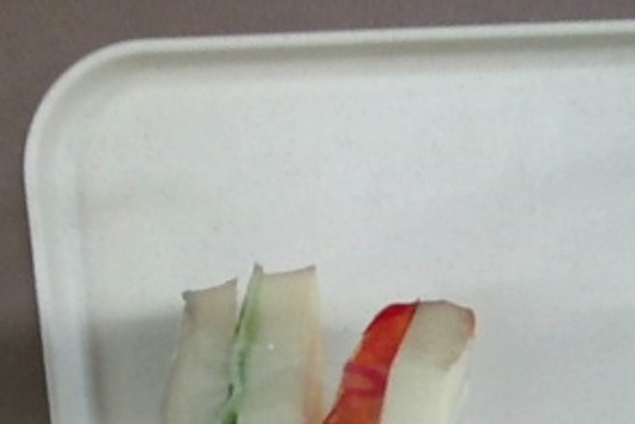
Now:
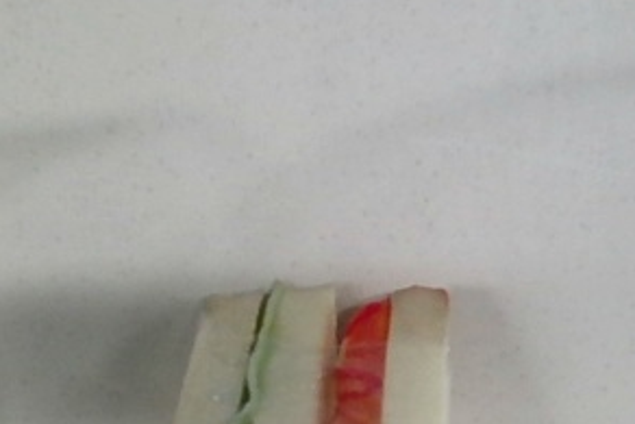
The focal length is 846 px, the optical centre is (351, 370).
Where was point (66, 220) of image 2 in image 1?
[179, 292]
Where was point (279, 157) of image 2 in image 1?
[338, 253]
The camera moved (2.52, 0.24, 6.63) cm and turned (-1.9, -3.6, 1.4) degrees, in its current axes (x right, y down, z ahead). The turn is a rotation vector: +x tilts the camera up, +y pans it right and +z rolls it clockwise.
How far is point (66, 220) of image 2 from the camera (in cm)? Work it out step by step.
Same point in image 1: (179, 292)
Lens distortion: small
With the camera's turn undone = (179, 292) rotated by (1.9, 3.6, -1.4) degrees = (231, 268)
Parallax in x = 231 - 66 = 165 px
Pixels from centre = 231 - 351 = -120 px
Depth = (focal length * move right - pixels from centre * move ahead) / parallax = (846 * 2.52 - (-120) * 6.63) / 165 = (2131.92 - (-795.6)) / 165 = 2927.52 / 165 = 17.7 cm
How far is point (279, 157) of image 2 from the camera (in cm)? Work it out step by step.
Same point in image 1: (338, 253)
Lens distortion: small
With the camera's turn undone = (338, 253) rotated by (1.9, 3.6, -1.4) degrees = (388, 224)
Parallax in x = 388 - 279 = 109 px
Pixels from centre = 388 - 351 = 37 px
Depth = (focal length * move right - pixels from centre * move ahead) / parallax = (846 * 2.52 - 37 * 6.63) / 109 = (2131.92 - 245.31) / 109 = 1886.61 / 109 = 17.3 cm
